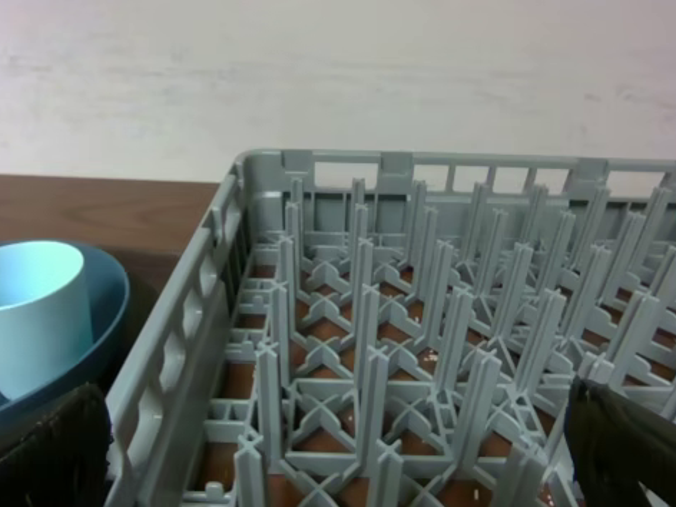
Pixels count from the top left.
> How far is it from the surface at (x=612, y=363) over to the surface at (x=136, y=418)?
About 28.1 centimeters.
> How far is it from the surface at (x=2, y=129) over to the surface at (x=448, y=431)?
About 64.6 centimeters.
> How far is it from the surface at (x=251, y=397) over to the surface at (x=234, y=25)?
About 41.2 centimeters.
> Depth-wise, which is further back, the surface at (x=2, y=129) or the surface at (x=251, y=397)?
My answer is the surface at (x=2, y=129).
> depth of the surface at (x=136, y=418)
It's roughly 18.6 centimeters from the lens.
> depth from camera for the surface at (x=225, y=388)
Roughly 30.7 centimeters.
